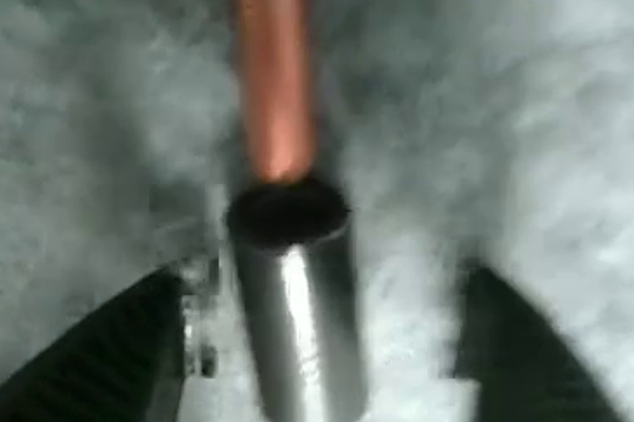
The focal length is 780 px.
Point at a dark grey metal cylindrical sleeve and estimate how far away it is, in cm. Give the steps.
Location: (289, 228)
Opposite edges: (245, 318), (357, 301)
Size in the image = sqrt((357 - 245)^2 + (318 - 301)^2) = 113 px
Physical size ≈ 1.7 cm
Depth = focal length * physical size / size in the image = 780 * 1.7 / 113 = 11.7 cm
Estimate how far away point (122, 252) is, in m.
0.120
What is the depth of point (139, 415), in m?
0.092
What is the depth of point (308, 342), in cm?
11.3
